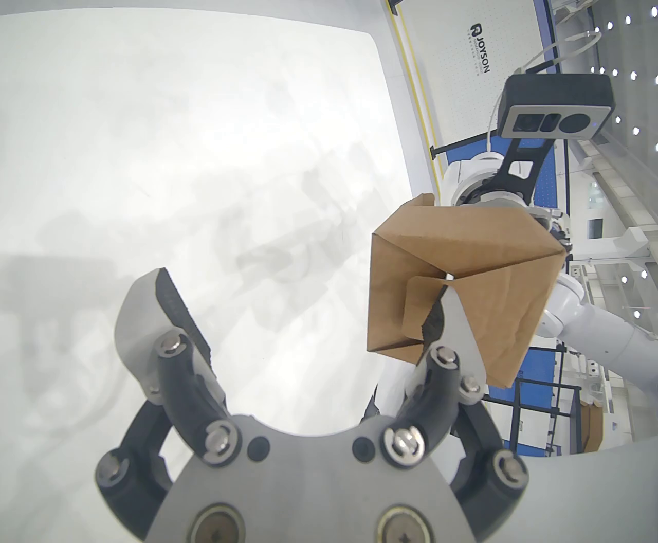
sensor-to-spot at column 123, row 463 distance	60 millimetres
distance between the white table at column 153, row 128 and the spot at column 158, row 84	41 millimetres
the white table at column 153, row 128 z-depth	192 millimetres
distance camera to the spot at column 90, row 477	152 millimetres
